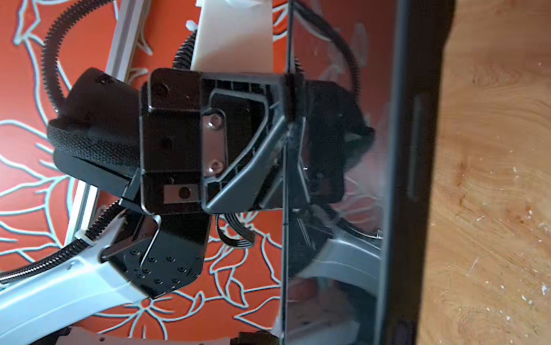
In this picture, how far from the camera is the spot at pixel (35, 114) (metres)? Roughly 0.653 metres from the viewpoint.
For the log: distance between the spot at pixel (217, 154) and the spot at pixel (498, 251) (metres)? About 0.256 metres apart.
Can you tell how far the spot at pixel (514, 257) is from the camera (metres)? Approximately 0.267 metres.
